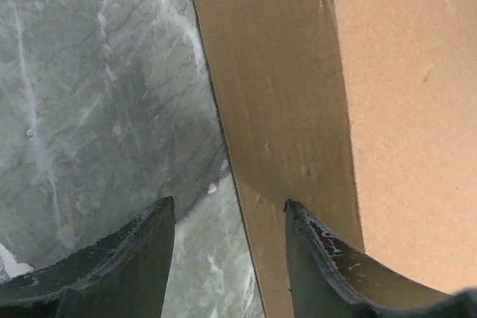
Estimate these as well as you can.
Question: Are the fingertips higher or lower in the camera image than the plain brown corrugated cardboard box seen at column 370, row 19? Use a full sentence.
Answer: The fingertips are lower in the camera image.

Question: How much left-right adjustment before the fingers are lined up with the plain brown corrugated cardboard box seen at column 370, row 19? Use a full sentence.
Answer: Measured left/right from the fingertips, the plain brown corrugated cardboard box sits 0.042 metres to the right.

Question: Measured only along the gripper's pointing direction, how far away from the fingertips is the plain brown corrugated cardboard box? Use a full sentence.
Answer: The approach depth from the fingertips to the plain brown corrugated cardboard box is about 0.028 metres.

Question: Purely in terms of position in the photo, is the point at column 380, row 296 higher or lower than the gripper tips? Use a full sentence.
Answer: The point at column 380, row 296 is lower in the photo.

